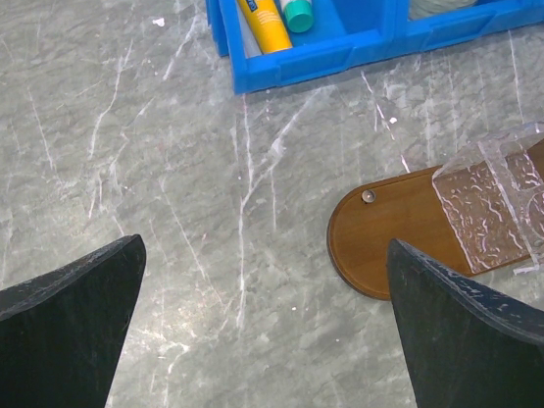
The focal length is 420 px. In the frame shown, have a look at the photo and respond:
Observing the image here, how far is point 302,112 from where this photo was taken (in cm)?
41.5

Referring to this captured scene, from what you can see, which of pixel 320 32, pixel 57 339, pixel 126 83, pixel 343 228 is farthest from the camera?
pixel 320 32

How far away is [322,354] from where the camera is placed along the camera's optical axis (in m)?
0.350

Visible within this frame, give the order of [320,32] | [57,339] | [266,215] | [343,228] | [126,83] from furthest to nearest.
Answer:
[320,32]
[126,83]
[266,215]
[343,228]
[57,339]

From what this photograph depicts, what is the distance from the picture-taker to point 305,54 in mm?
371

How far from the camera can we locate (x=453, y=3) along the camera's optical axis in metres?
0.401

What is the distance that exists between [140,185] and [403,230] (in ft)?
0.769

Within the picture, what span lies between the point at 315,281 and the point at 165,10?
1.038ft

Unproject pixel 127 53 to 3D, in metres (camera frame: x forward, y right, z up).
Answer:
(0.421, -0.143, 0.150)

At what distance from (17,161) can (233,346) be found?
0.830ft

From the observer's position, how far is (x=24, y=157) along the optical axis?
38.3 cm

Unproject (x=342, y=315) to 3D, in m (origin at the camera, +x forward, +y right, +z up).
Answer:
(0.361, 0.060, -0.095)

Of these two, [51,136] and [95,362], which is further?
[51,136]

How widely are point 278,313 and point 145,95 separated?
0.788ft

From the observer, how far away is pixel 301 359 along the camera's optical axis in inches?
13.72

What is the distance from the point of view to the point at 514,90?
1.446ft

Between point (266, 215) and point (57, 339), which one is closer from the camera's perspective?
point (57, 339)

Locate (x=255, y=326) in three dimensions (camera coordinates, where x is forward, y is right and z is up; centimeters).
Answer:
(35.4, -1.4, -10.1)

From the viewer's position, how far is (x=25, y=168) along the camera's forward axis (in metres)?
0.380

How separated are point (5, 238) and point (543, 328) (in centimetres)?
39.7

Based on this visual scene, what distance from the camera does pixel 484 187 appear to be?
1.219ft

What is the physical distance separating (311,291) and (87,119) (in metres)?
0.260

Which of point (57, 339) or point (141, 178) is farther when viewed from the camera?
point (141, 178)
